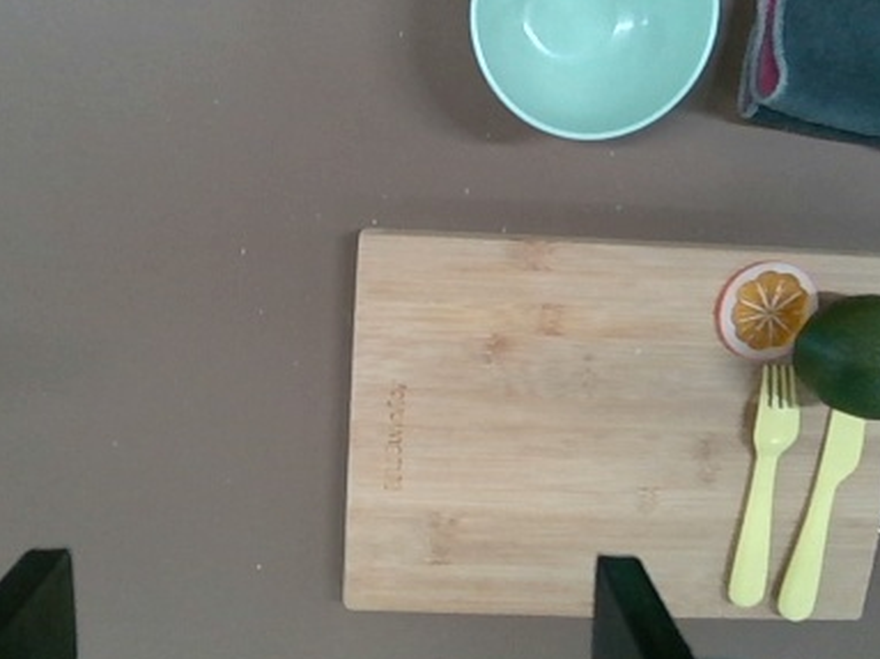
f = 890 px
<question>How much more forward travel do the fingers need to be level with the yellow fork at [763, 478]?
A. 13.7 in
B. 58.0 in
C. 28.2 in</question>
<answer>A</answer>
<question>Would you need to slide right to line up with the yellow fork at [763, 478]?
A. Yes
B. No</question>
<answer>A</answer>
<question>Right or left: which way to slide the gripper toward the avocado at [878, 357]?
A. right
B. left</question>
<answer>A</answer>
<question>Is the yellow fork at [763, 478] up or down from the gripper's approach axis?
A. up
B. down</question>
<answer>B</answer>
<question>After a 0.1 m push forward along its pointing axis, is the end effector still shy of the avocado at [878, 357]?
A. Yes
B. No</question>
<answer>A</answer>
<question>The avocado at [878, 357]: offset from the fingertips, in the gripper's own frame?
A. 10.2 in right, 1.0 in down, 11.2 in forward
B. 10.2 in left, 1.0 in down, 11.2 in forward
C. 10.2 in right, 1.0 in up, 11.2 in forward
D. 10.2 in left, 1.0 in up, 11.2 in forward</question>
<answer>A</answer>
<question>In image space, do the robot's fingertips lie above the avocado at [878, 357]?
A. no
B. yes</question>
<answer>A</answer>
